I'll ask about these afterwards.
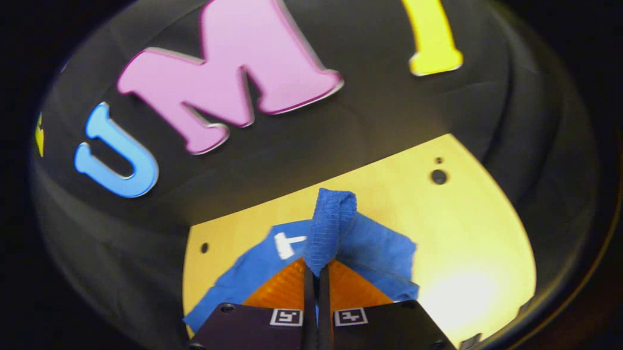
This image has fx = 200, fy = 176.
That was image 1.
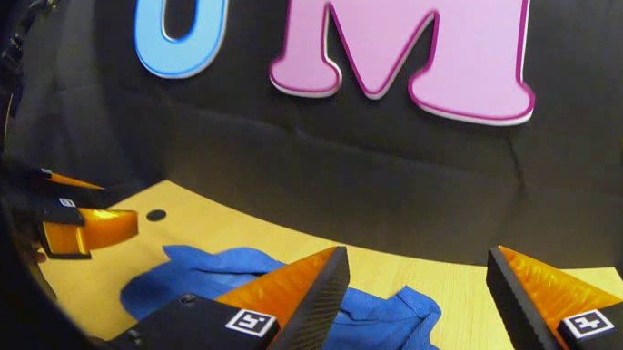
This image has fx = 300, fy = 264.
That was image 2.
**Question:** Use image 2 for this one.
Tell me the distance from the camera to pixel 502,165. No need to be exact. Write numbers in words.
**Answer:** Thirty-one centimetres.

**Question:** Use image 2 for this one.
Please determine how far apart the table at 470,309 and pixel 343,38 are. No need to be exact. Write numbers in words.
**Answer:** Forty-seven centimetres.

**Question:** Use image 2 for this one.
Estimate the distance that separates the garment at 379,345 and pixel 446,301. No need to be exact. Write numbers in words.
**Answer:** Fourteen centimetres.

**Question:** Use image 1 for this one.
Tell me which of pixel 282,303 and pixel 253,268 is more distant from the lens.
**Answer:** Pixel 253,268.

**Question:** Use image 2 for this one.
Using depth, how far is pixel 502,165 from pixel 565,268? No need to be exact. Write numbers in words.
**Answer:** Thirty-two centimetres.

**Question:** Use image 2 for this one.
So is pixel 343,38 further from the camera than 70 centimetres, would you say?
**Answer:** No.

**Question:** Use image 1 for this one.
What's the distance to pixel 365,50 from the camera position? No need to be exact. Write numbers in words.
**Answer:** Twenty-four centimetres.

